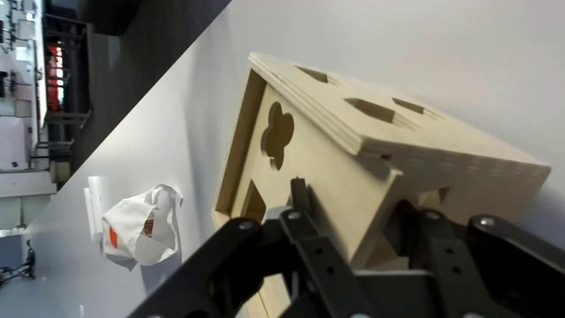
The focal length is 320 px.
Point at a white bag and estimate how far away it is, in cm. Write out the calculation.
Position in the image: (140, 232)
Endpoints: (139, 263), (142, 193)
Size in pixels = √((142 - 139)² + (263 - 193)²) = 70 px
Actual size ≈ 14.5 cm
Depth = focal length × actual size / size in pixels = 320 × 14.5 / 70 = 66.3 cm
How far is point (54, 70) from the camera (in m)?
5.012
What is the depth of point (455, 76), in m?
0.254
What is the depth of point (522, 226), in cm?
22.6
